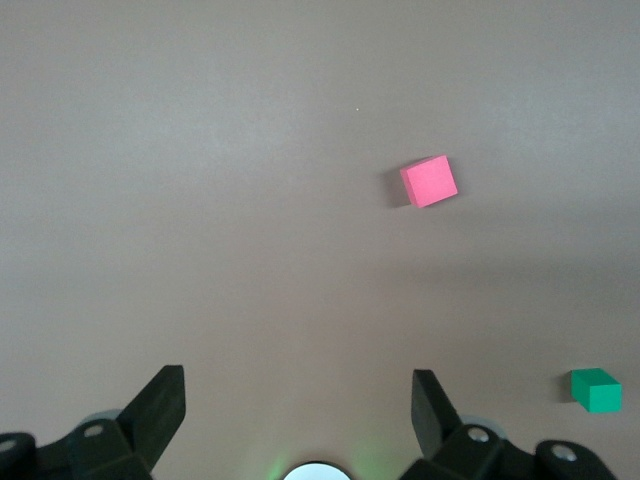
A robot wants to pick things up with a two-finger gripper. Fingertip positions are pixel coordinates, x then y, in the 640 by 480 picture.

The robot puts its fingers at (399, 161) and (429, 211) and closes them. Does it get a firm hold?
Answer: Yes

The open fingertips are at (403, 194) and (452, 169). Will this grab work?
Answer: Yes

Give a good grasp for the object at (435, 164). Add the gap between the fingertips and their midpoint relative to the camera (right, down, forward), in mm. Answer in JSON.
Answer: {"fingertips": [[417, 156], [434, 205]], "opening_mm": 80, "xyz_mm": [155, -95, 585]}

